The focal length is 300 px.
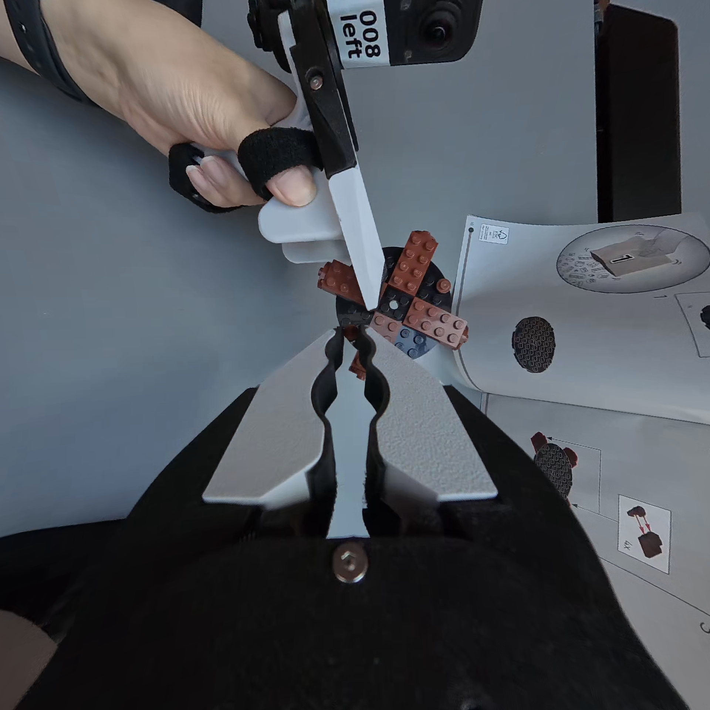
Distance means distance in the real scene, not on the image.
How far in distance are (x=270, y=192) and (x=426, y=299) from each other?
0.099 metres

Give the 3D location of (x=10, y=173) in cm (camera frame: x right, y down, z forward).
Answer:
(-24.6, -13.0, 21.3)

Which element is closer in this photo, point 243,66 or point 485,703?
point 485,703

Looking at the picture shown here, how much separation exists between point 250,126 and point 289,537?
17.2 cm

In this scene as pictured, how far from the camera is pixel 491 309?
0.252m

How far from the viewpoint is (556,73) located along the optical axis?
307mm

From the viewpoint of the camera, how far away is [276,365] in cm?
25.0

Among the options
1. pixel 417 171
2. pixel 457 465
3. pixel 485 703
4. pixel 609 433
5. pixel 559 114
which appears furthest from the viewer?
pixel 559 114

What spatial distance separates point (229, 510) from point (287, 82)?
32.9 cm

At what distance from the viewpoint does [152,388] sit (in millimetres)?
231

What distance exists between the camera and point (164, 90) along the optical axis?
141 millimetres

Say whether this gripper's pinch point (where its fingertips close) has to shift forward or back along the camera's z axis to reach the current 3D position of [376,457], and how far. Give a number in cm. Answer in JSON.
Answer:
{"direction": "back", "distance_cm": 8.0}

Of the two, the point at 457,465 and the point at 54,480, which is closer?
the point at 457,465

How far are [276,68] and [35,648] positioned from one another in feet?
1.506

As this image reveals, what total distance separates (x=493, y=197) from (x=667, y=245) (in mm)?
140

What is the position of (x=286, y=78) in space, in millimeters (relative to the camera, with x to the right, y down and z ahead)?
(-59, -236, 254)

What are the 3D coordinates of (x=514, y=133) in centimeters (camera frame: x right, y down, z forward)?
(15.9, -22.1, 29.7)

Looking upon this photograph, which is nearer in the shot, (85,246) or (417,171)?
(85,246)

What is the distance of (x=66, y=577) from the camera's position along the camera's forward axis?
20.1 cm

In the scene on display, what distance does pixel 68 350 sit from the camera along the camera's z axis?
22.0 centimetres

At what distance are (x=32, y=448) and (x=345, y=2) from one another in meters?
0.344

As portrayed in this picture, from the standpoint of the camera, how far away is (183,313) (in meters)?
0.235

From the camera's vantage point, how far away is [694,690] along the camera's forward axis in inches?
6.26

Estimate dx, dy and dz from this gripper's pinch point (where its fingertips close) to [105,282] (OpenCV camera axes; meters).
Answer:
(-0.187, -0.041, 0.072)

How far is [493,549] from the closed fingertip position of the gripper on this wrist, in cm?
11.3

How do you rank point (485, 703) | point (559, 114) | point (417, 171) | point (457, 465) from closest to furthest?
1. point (485, 703)
2. point (457, 465)
3. point (417, 171)
4. point (559, 114)

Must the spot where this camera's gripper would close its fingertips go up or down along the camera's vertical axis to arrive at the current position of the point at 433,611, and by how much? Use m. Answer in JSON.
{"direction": "down", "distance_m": 0.052}
